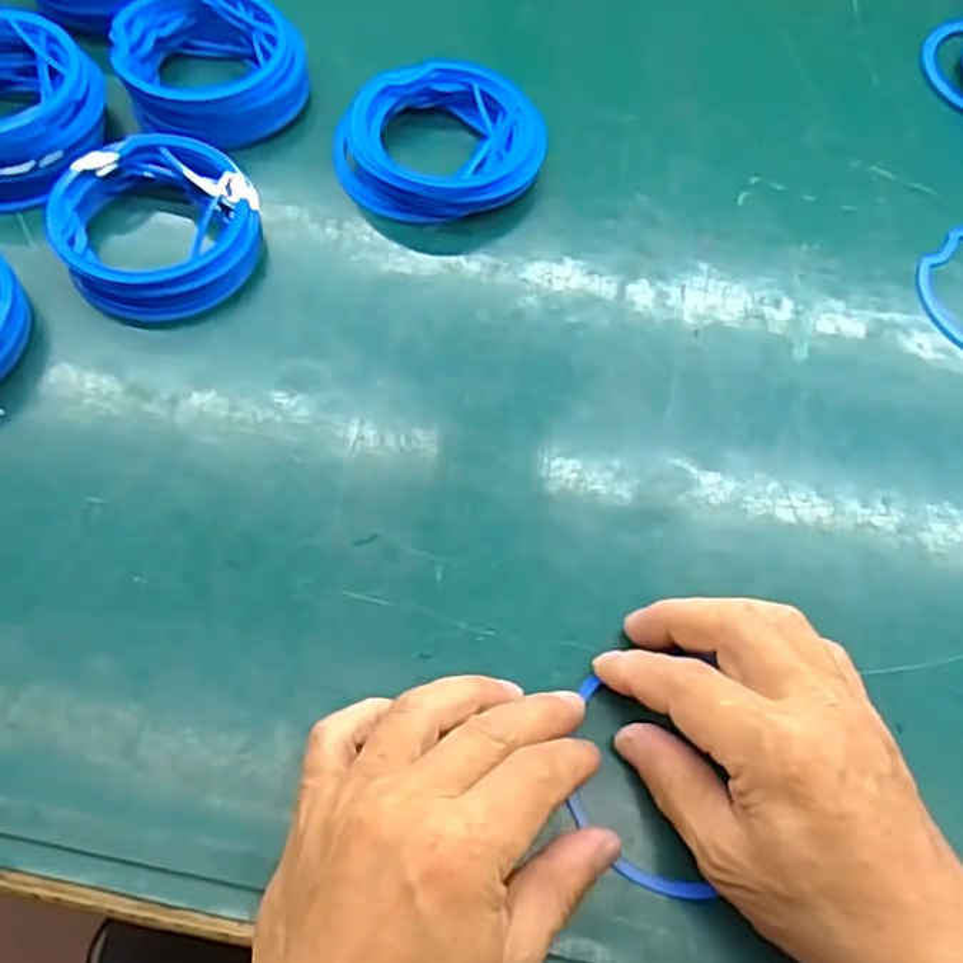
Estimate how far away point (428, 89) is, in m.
0.448
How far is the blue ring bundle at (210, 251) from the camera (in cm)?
42.3
